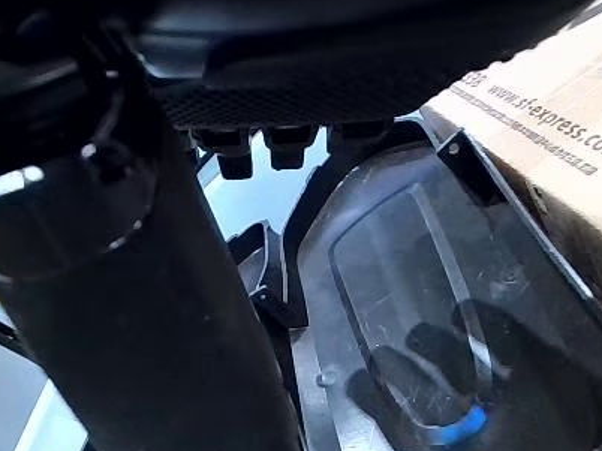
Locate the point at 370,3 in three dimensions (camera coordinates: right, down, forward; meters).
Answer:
(0.007, -0.023, 0.053)

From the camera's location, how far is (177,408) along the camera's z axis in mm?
65

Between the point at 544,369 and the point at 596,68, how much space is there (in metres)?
0.144

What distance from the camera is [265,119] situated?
0.217ft

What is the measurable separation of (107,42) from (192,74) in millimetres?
10

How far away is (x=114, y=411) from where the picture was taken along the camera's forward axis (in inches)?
2.45

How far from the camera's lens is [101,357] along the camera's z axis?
58 millimetres

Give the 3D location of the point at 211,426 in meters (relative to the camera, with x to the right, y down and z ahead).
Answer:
(-0.014, 0.032, 0.068)

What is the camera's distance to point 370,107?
0.066m

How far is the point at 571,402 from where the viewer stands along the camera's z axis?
142mm

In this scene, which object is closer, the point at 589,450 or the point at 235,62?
the point at 235,62

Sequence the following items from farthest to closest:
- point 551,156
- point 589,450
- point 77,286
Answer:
point 551,156 > point 589,450 > point 77,286

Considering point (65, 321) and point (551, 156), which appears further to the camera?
point (551, 156)

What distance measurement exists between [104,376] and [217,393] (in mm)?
18

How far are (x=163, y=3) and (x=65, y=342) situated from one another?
4.3 centimetres

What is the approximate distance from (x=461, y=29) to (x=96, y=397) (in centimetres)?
6.7

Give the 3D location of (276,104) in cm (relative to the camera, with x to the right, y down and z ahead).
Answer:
(-0.4, -1.6, 6.4)

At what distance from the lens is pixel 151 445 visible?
66 mm

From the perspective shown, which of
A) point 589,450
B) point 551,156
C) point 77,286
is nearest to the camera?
point 77,286

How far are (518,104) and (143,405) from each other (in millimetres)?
238

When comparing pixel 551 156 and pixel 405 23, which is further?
pixel 551 156

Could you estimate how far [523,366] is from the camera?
15.9 cm

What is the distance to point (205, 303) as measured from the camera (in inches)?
2.49
